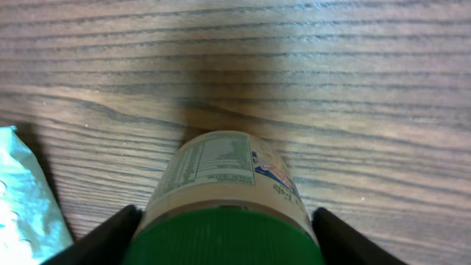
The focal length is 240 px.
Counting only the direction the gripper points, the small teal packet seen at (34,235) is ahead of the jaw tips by 25 mm.
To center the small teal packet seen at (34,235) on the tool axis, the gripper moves 113 mm left and 39 mm down.
